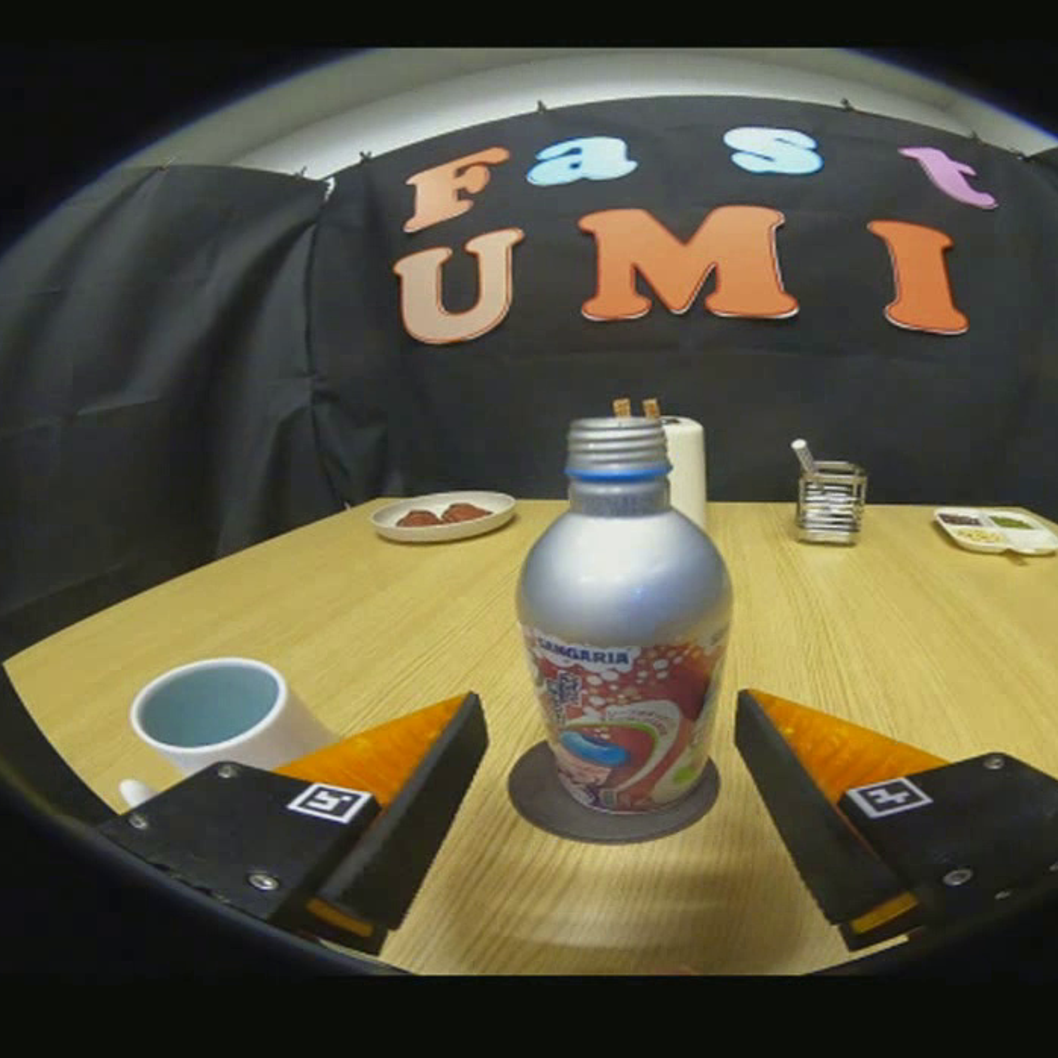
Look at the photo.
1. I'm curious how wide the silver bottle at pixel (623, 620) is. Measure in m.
approximately 0.068 m
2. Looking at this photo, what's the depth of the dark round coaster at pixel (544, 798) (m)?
approximately 0.206 m
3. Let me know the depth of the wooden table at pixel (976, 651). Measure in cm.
approximately 30.1 cm
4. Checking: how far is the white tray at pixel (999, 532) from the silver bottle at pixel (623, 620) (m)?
approximately 0.616 m
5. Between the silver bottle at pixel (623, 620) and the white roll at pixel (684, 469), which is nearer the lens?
the silver bottle
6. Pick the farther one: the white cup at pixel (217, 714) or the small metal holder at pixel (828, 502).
the small metal holder
